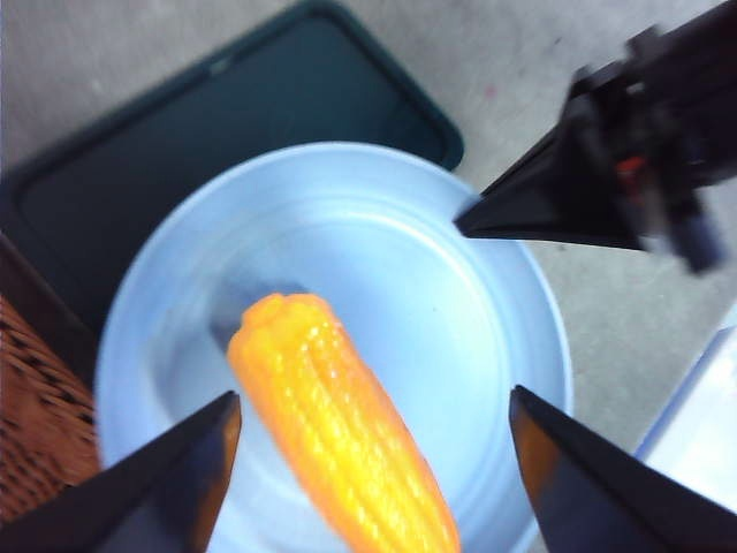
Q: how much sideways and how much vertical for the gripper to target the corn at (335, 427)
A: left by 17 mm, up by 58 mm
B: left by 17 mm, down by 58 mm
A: B
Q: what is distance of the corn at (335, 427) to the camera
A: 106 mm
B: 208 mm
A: B
